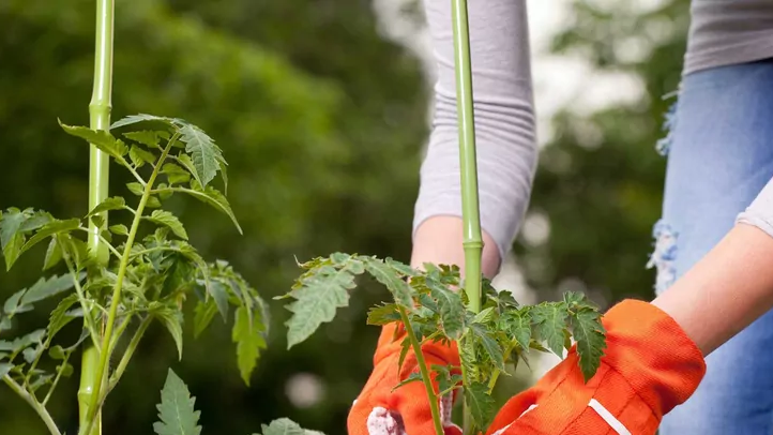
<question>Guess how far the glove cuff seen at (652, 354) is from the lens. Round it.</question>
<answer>4 feet</answer>
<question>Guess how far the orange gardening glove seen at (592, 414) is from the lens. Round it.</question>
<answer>4 feet</answer>
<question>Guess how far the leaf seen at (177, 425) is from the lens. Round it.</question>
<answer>4 feet</answer>
